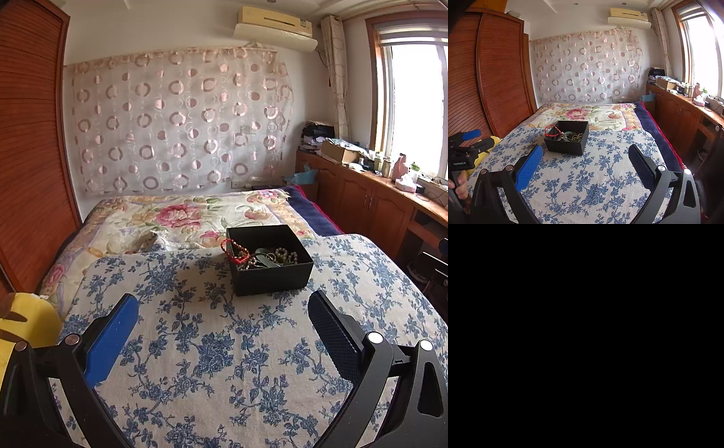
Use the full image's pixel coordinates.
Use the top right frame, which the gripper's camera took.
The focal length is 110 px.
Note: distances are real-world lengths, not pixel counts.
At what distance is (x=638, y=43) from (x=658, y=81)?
88.6 centimetres

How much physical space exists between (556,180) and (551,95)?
223.5cm

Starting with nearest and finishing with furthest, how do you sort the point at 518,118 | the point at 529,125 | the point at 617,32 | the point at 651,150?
the point at 651,150, the point at 529,125, the point at 518,118, the point at 617,32

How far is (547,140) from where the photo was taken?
12.70 inches

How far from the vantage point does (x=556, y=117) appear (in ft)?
4.079

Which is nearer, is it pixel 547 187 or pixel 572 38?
pixel 547 187

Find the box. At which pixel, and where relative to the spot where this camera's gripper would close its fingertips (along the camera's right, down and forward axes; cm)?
(567, 144), offset (-5.6, 4.8, 18.0)

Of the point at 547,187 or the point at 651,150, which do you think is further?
the point at 651,150

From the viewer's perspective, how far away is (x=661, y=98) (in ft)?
4.605

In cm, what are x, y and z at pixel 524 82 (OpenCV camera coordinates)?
(-82.0, -44.5, 120.3)

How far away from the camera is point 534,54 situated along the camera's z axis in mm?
1865

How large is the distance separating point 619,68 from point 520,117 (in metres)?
1.894

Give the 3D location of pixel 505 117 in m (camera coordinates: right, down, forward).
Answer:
(-0.858, 0.015, 0.906)

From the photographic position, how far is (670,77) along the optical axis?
1398mm

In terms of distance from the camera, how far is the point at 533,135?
44.0 centimetres

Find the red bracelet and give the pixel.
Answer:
(551, 131)

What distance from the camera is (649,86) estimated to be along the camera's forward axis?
1762 mm

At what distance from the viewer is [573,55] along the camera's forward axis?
6.064 ft

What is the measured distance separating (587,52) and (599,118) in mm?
1436
